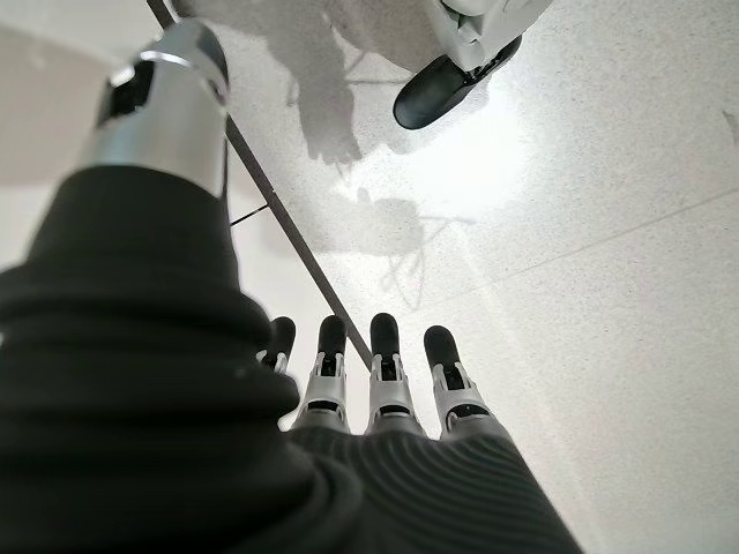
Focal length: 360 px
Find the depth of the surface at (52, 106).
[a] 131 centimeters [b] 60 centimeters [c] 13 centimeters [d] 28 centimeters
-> d
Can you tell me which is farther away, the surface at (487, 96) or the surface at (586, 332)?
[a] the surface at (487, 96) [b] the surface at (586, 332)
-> b
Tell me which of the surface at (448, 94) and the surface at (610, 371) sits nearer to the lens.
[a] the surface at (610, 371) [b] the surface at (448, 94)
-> b
